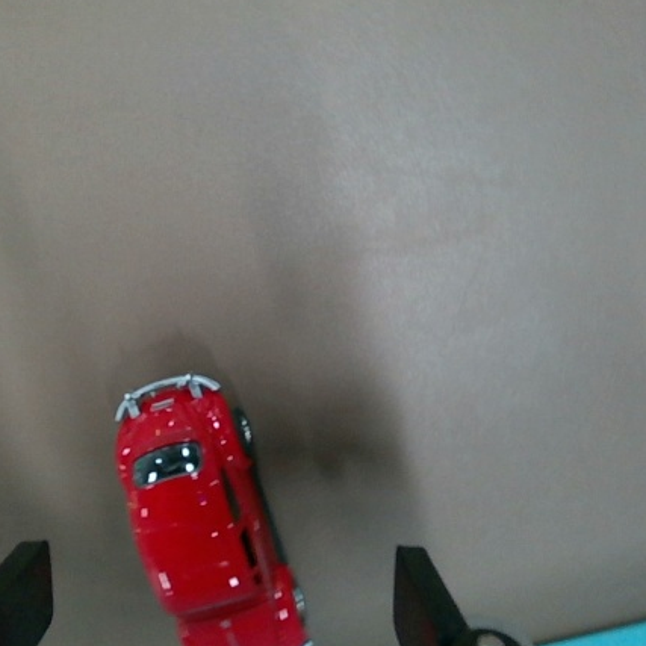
What depth does the camera see the toy near (211, 549) at? [cm]
18.1
In which direction and by how much should the end effector translate sideways to align with the toy near (211, 549)? [cm] Count right as positive.
-0.6
